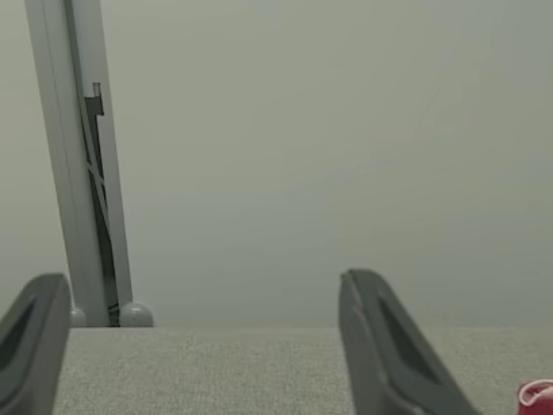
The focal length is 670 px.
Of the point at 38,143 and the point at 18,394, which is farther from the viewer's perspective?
the point at 38,143

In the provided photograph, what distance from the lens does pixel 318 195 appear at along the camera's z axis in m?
0.71

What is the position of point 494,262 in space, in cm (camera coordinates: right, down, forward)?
(22.6, 5.9, 73.0)

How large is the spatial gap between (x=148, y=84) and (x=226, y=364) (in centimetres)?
36.4

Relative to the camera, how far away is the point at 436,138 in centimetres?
68.9

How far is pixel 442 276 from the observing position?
0.74 m

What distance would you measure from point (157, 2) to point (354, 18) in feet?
0.63

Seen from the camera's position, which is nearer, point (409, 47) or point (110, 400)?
point (110, 400)

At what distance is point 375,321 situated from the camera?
0.09 meters

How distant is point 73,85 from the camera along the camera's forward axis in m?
0.69

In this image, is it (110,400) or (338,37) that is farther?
(338,37)

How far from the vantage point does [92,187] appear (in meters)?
0.73

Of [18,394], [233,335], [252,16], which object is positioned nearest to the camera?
[18,394]

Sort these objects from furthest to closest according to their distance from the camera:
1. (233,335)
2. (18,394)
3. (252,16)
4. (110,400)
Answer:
(252,16) → (233,335) → (110,400) → (18,394)

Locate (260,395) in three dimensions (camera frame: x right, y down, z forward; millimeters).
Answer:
(-10, 107, 377)

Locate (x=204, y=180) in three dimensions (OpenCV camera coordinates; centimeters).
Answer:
(-7.8, -2.9, 71.5)

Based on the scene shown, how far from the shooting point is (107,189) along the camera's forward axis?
2.376 feet

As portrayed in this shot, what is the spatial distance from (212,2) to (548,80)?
0.33 m

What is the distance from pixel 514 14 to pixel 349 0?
151 millimetres

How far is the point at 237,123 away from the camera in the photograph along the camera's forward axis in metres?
0.69

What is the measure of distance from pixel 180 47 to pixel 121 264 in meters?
0.26

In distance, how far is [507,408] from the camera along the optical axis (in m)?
0.37

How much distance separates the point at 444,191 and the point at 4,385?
2.171 ft
